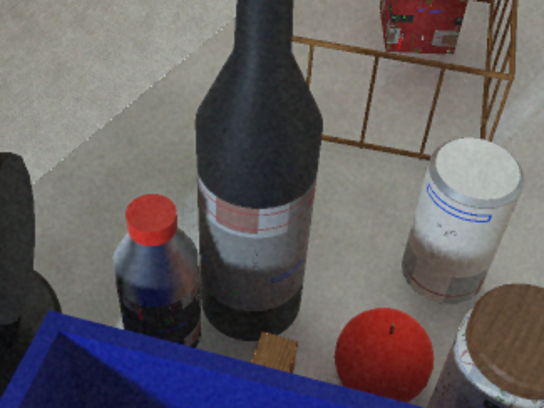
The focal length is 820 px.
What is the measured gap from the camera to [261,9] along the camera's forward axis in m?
0.408

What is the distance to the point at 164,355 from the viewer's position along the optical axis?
17.90 inches

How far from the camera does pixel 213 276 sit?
55.9cm

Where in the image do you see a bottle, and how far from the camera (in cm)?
[158,273], 49.7 cm

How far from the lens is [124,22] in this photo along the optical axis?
199.2 cm

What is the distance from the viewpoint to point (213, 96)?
462 mm

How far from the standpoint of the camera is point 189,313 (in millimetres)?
538

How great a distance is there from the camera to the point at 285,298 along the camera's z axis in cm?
57.3

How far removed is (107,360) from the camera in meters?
0.473

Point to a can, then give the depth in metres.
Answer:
(461, 219), 0.553 metres
